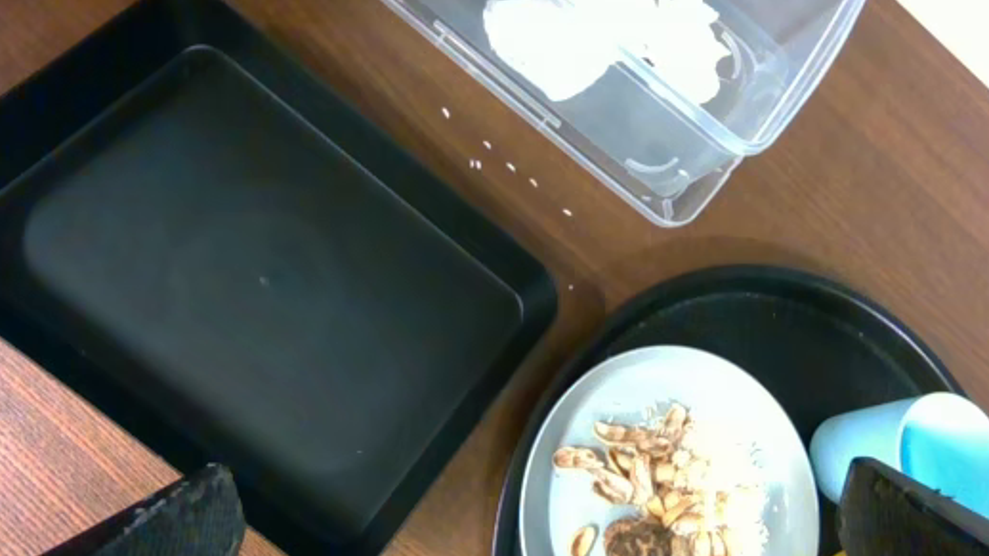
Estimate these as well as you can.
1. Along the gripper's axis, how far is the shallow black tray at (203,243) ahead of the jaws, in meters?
around 0.232 meters
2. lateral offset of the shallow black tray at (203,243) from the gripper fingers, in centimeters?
18.2 centimeters to the left
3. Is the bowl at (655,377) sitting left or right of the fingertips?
right
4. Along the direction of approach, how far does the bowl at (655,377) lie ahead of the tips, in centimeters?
around 23.6 centimeters
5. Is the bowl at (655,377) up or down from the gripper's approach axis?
down
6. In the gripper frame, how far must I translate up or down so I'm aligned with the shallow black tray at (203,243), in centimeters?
5.7 centimeters down
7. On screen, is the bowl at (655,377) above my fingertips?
yes
